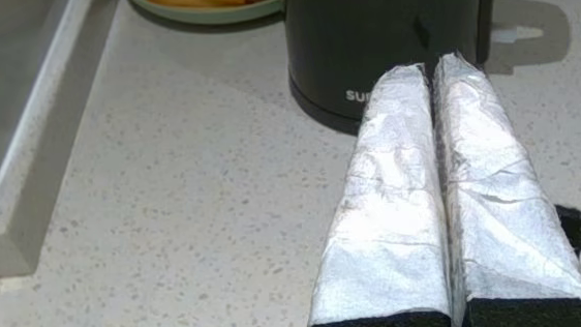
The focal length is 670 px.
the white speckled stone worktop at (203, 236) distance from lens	17 in
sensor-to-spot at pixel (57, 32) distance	20 in
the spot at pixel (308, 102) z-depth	19 in
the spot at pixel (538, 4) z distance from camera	21 in
